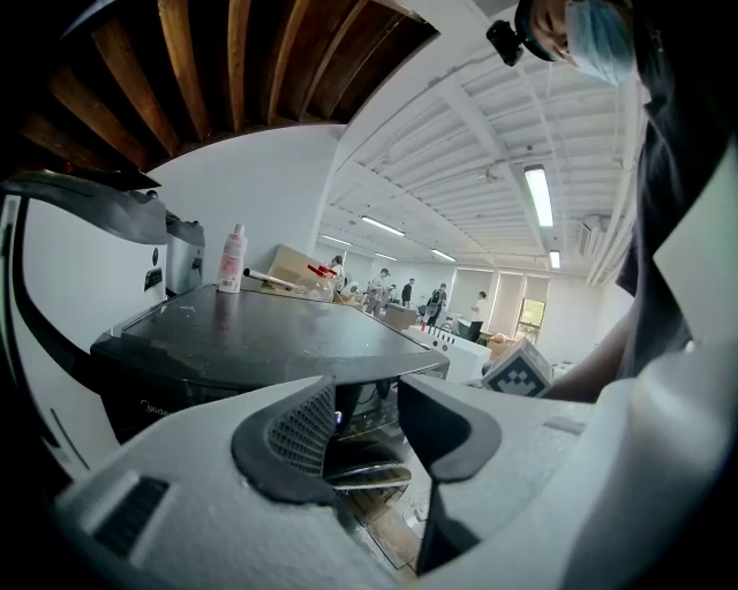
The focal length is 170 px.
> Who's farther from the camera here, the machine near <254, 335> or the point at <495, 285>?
the point at <495, 285>
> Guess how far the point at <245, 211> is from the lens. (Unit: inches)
47.2 in
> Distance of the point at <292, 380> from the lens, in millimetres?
177 mm
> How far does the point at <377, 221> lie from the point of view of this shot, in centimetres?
373.3 cm
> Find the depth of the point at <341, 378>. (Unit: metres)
0.208 m
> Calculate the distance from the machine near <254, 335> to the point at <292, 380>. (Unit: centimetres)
13.4 cm
